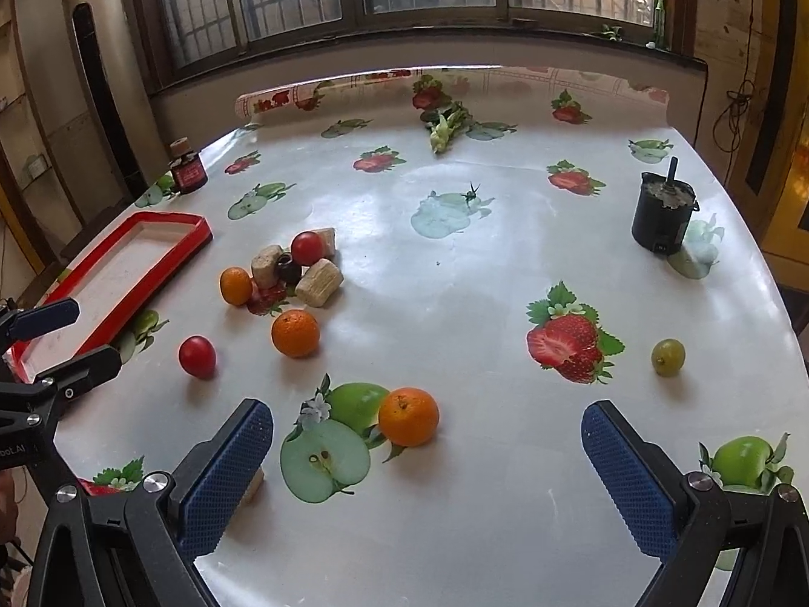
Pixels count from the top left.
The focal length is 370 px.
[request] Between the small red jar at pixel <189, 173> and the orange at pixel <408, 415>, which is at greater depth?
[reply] the small red jar
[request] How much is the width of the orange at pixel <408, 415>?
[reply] about 3.6 cm
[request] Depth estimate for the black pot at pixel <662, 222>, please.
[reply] about 29.5 cm
